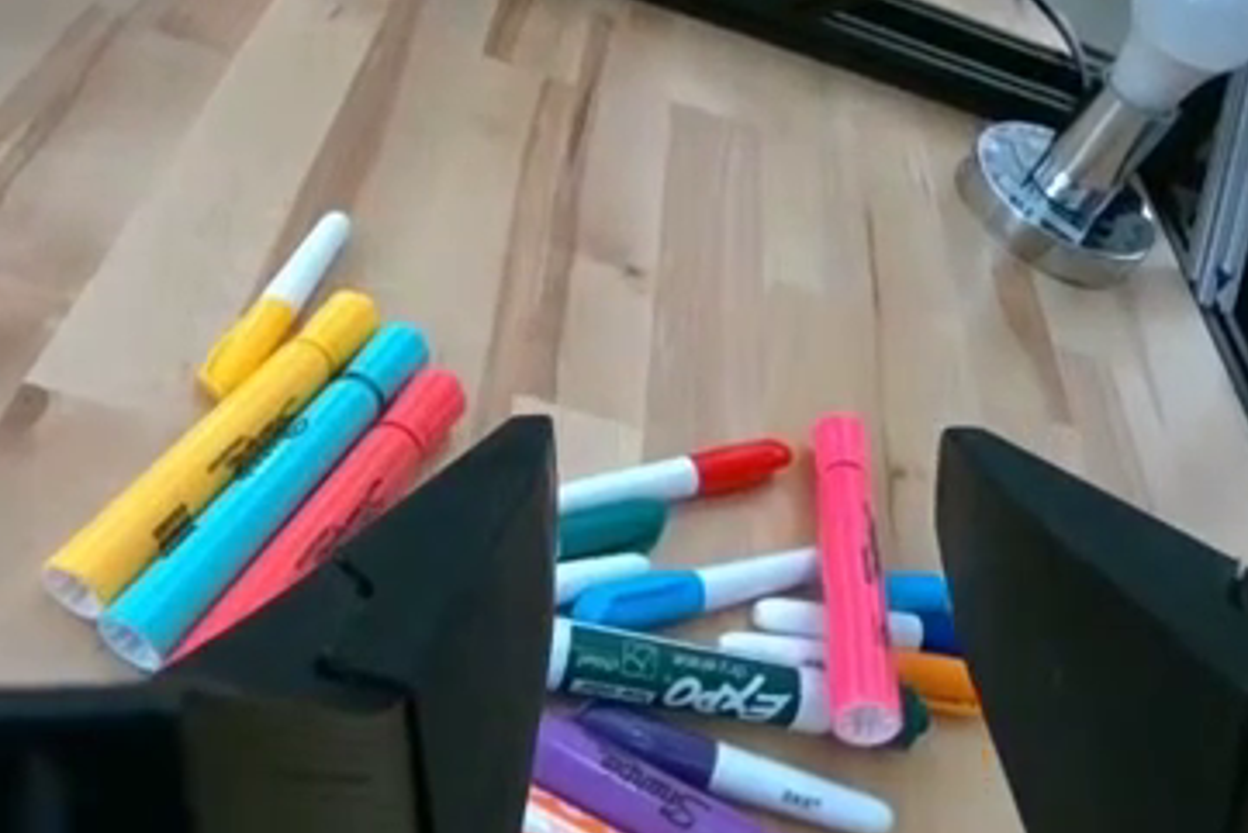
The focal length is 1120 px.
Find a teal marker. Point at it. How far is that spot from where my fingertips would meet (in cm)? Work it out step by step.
Where the fingertips would meet: pixel (763, 472), depth ≈ 11.0 cm
Teal marker: pixel (184, 582), depth ≈ 25.8 cm
Forward = object depth - fingertip depth = 25.8 - 11.0 = 14.8 cm
Right of the fingertips ≈ -12.0 cm
Down from the fingertips ≈ 5.2 cm
Distance = √(forward² + right² + down²) = √(14.8² + (-12.0)² + 5.2²) = 19.8 cm
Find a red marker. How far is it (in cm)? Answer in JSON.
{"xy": [368, 478], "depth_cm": 29.7}
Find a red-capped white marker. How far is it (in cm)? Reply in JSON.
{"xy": [713, 471], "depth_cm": 34.7}
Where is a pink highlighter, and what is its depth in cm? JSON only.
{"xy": [862, 661], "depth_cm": 29.0}
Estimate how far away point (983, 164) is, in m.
0.532
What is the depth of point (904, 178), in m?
0.532
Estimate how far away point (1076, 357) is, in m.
0.475
